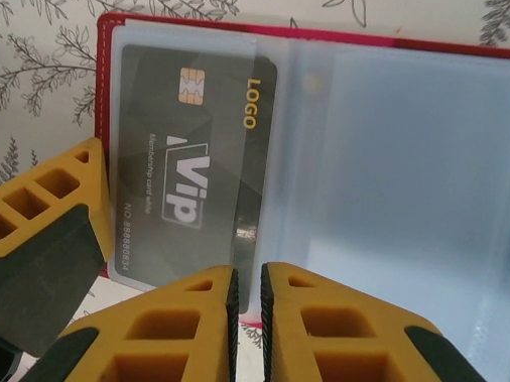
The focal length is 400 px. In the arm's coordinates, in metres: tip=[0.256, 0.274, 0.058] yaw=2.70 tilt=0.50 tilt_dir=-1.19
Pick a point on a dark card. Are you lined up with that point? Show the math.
Dark card: at (197, 170)
Spot straight below the gripper: (297, 225)
Gap right in the image ≈ -0.033 m
Gap up in the image ≈ 0.018 m
Image right, in the arm's axes = (cos(yaw), sin(yaw)) = (cos(2.70), sin(2.70)) = (-0.904, 0.427)
Image up, in the arm's axes = (-sin(yaw), cos(yaw)) = (-0.427, -0.904)
Move = gap right × image right + gap up × image up = -0.033 × (-0.904, 0.427) + 0.018 × (-0.427, -0.904) = (0.022, -0.030) m
New position = tip + move = (0.256, 0.274) + (0.022, -0.030) = (0.278, 0.244) m
Length of the move = √(0.022² + (-0.030)²) = 0.037 m
Lined up (within 0.02 m)? 0.037 ≥ 0.02, so no
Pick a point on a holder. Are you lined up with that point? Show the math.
Holder: at (408, 202)
Spot straight below the gripper: (297, 225)
Gap right in the image ≈ 0.035 m
Gap up in the image ≈ 0.011 m
Image right, in the arm's axes = (cos(yaw), sin(yaw)) = (cos(2.70), sin(2.70)) = (-0.904, 0.427)
Image up, in the arm's axes = (-sin(yaw), cos(yaw)) = (-0.427, -0.904)
Move = gap right × image right + gap up × image up = 0.035 × (-0.904, 0.427) + 0.011 × (-0.427, -0.904) = (-0.036, 0.005) m
New position = tip + move = (0.256, 0.274) + (-0.036, 0.005) = (0.220, 0.279) m
Length of the move = √((-0.036)² + 0.005²) = 0.036 m
Lined up (within 0.02 m)? 0.036 ≥ 0.02, so no
